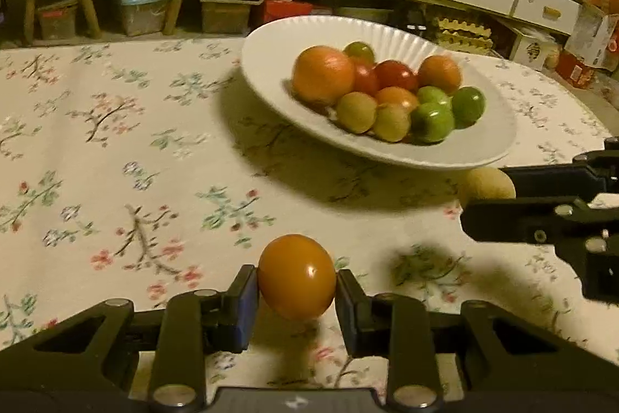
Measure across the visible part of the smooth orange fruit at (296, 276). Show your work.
Actual size ≈ 3.1 cm
Endpoints: (296, 234), (296, 320)
Size in the image = 320 − 234 = 86 px
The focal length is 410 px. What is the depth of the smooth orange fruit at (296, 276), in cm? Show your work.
Distance = focal length × actual size ÷ size in the image = 410 × 3.1 ÷ 86 = 14.8 cm
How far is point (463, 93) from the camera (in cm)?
27.8
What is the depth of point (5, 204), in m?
0.18
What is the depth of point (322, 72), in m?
0.25
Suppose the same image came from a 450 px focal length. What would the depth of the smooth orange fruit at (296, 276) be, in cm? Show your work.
Distance = focal length × actual size ÷ size in the image = 450 × 3.1 ÷ 86 = 16.2 cm
